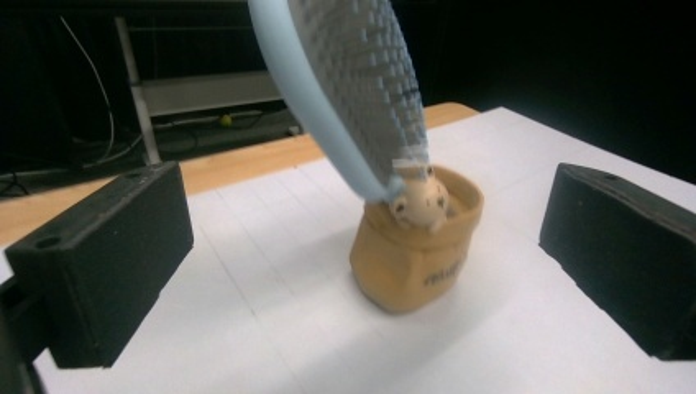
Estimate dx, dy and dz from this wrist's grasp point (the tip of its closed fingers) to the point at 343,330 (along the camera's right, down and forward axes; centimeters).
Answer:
(-0.8, 9.1, 12.4)

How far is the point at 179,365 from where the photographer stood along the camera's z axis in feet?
0.67

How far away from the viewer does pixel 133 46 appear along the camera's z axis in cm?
133.9

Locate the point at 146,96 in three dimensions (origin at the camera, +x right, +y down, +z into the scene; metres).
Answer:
(-0.820, -0.413, 1.439)

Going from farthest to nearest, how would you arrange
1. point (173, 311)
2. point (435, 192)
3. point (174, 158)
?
point (174, 158) > point (173, 311) > point (435, 192)

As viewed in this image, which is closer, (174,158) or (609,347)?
(609,347)

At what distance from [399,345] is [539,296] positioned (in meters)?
0.12

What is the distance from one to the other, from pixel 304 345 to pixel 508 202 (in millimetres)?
259

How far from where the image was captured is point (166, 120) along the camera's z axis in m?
1.90

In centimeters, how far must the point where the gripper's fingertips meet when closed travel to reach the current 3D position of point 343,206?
23.6

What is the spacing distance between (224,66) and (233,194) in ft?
4.72

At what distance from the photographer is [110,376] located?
194 millimetres

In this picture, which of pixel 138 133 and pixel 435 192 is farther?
pixel 138 133

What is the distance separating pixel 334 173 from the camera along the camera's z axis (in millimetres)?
392

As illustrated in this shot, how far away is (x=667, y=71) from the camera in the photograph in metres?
0.94

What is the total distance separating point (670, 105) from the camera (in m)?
0.95

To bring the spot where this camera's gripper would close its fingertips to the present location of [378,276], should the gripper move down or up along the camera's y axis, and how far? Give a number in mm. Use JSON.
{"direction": "down", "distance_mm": 57}

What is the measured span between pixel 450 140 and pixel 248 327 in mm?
362

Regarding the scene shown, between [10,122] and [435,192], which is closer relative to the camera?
[435,192]

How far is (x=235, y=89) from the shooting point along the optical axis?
1650 millimetres

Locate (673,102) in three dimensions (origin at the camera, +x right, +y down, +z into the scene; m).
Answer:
(0.865, -0.253, 0.942)

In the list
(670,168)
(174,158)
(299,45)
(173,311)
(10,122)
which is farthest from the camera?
(174,158)

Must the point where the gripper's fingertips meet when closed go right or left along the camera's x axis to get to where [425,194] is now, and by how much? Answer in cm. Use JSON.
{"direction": "right", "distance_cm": 3.6}

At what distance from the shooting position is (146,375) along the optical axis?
0.645 ft

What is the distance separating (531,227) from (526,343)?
13.8 cm

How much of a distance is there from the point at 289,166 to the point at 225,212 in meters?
0.11

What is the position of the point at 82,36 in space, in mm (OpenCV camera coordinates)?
(-915, -553, 1217)
